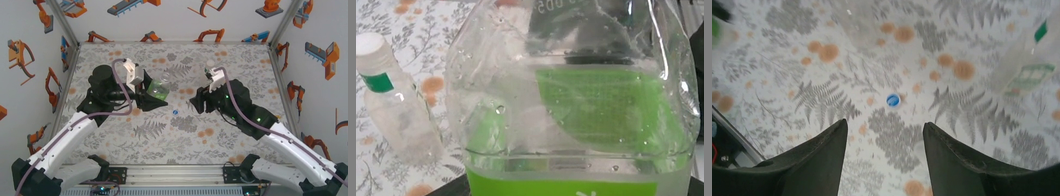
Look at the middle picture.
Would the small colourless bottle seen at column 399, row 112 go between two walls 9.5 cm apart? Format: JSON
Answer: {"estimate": true}
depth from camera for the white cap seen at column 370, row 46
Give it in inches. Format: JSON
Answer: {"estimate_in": 13.7}
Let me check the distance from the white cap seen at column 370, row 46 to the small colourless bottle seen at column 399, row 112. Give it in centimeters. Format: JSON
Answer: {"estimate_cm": 8.9}
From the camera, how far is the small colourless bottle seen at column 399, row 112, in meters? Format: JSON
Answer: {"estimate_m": 0.404}
